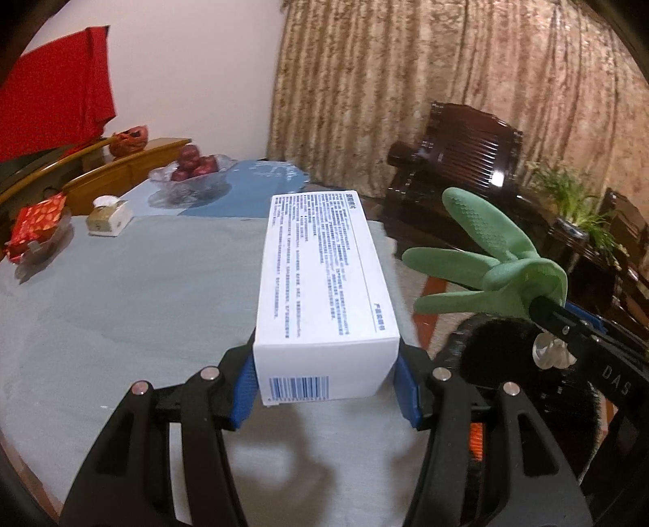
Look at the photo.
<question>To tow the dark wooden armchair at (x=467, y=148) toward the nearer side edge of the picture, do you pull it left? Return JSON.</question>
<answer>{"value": "no"}</answer>
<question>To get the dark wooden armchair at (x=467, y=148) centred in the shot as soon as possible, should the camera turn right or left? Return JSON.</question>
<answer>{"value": "right"}</answer>
